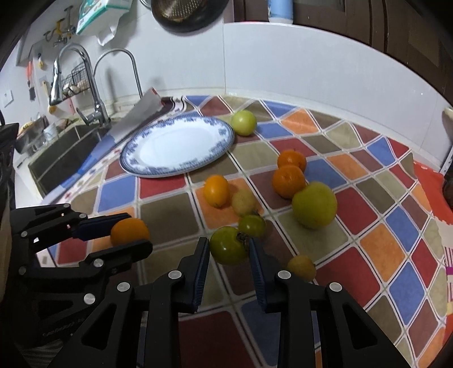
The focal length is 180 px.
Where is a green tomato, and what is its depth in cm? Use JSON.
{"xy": [227, 249], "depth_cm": 11.6}
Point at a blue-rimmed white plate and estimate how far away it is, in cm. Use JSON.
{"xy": [175, 146], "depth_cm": 30.4}
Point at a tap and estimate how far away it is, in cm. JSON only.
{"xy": [99, 114], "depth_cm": 47.8}
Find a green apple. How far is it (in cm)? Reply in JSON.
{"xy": [244, 122], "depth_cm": 29.6}
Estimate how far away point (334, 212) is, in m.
0.155
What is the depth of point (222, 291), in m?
0.139
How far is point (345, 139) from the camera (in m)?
0.315
